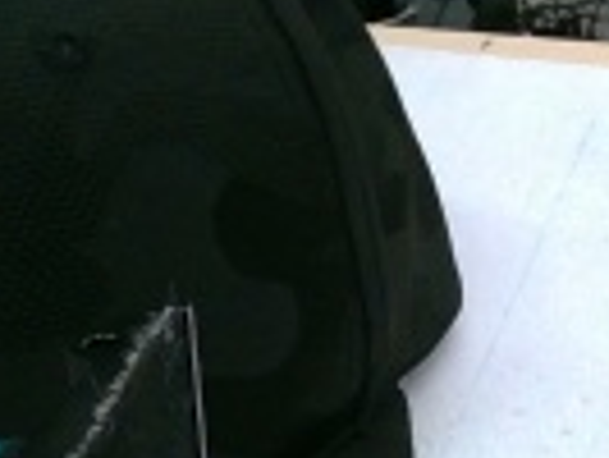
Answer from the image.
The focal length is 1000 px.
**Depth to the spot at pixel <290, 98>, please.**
That's 191 millimeters.

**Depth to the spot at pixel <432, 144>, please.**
That's 347 millimeters.

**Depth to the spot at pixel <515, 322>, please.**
That's 255 millimeters.

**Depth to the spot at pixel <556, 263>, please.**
That's 276 millimeters.

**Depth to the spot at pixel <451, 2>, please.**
That's 1781 millimeters.

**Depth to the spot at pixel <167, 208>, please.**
That's 185 millimeters.

